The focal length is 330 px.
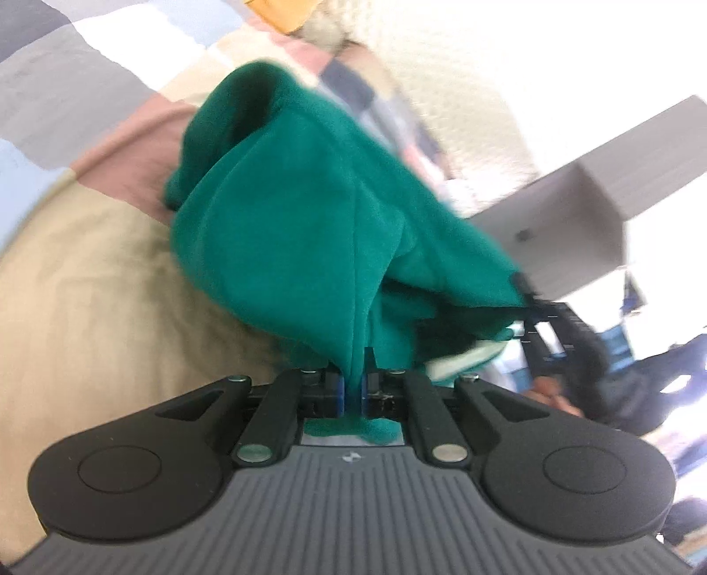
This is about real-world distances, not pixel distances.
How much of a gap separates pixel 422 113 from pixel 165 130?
1.103m

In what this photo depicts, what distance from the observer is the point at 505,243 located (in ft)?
5.830

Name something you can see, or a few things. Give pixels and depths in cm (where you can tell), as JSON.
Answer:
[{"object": "large green garment", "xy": [309, 211]}, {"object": "white box-shaped cabinet", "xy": [574, 211], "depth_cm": 156.7}]

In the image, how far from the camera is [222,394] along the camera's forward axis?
0.086 m

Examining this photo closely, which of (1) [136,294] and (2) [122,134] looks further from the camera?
(2) [122,134]

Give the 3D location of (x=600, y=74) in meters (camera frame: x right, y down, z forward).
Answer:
(1.173, -0.965, 1.001)

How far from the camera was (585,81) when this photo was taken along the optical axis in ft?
3.458

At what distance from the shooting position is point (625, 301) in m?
1.487

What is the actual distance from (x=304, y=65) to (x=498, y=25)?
0.865 metres

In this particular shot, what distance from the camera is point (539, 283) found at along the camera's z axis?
5.167ft

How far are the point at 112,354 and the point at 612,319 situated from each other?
236.7cm

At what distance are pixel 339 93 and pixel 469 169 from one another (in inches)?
31.91

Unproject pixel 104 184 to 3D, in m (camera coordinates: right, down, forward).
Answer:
(-0.221, -0.084, 0.227)

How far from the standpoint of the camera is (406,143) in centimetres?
94.3

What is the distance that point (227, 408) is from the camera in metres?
0.078

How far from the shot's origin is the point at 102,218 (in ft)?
0.701

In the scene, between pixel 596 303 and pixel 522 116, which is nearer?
pixel 522 116

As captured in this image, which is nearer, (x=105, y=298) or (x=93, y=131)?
(x=105, y=298)
